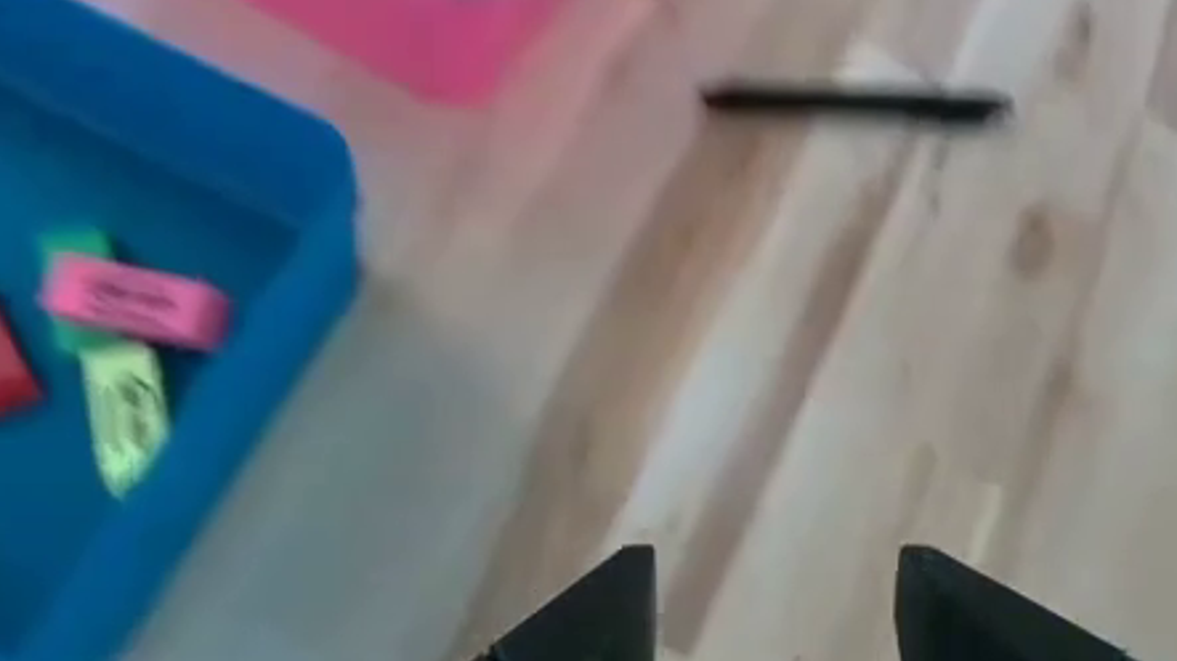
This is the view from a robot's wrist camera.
<question>If the camera were level and pointing due north, would the blue bin seen at (43, 126) be toward the west or east?</question>
<answer>west</answer>
<question>Hit the pink eraser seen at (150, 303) from its left side, as seen in the image: would it move toward the picture's middle?</question>
<answer>yes</answer>
<question>Which way should the pink eraser slide to reach the nearer side edge of the photo, right or left?</question>
<answer>left</answer>
